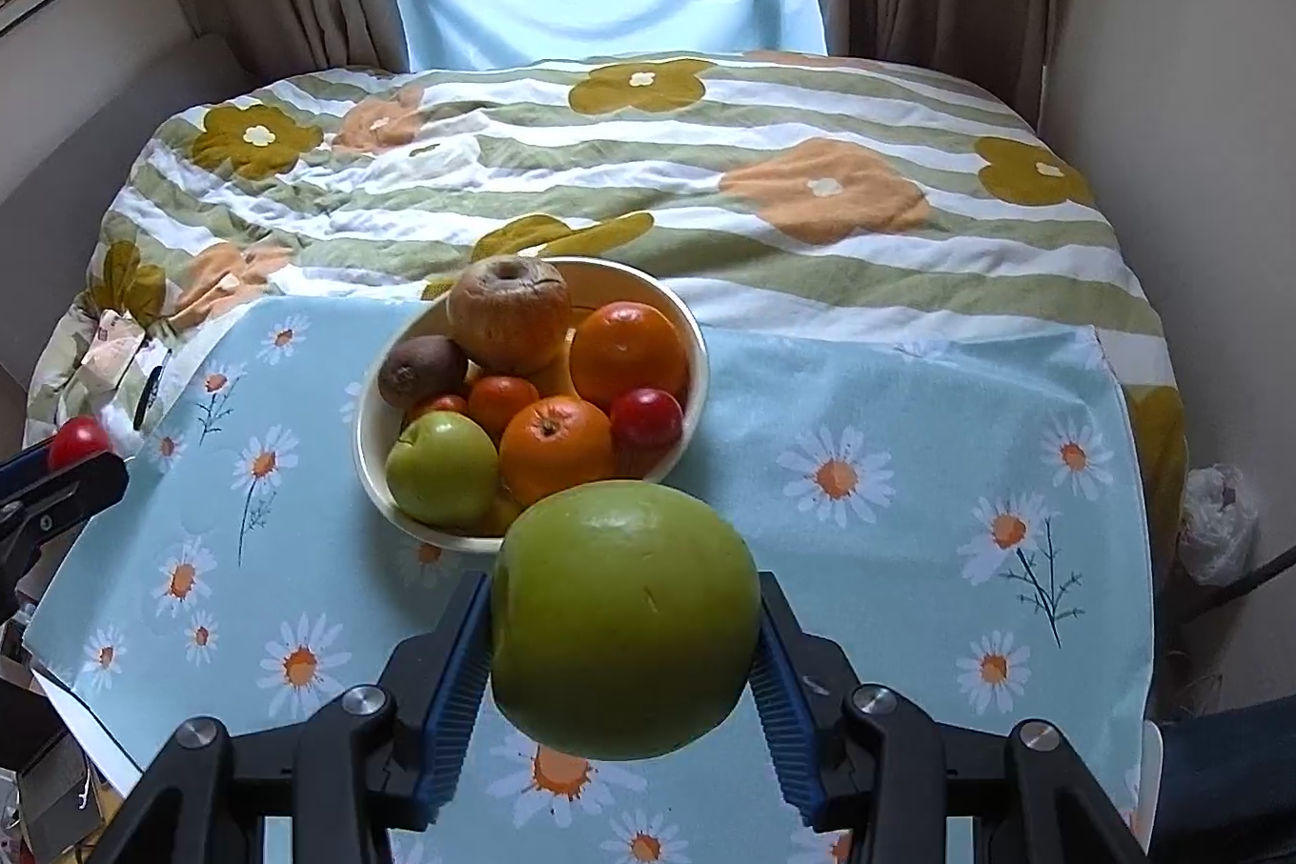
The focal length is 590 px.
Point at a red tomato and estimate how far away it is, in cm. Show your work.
Position in the image: (646, 414)
Endpoints: (610, 418), (682, 418)
Apparent span = 682 - 610 = 72 px
True span ≈ 3.4 cm
Depth = focal length * true span / apparent span = 590 * 3.4 / 72 = 27.9 cm
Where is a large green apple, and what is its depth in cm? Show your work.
Position in the image: (624, 599)
Endpoints: (493, 620), (759, 620)
Apparent span = 759 - 493 = 266 px
True span ≈ 4.9 cm
Depth = focal length * true span / apparent span = 590 * 4.9 / 266 = 10.9 cm
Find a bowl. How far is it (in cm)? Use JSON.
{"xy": [593, 281], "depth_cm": 36.0}
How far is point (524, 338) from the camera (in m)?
0.308
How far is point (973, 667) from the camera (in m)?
0.218
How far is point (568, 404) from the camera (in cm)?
27.8
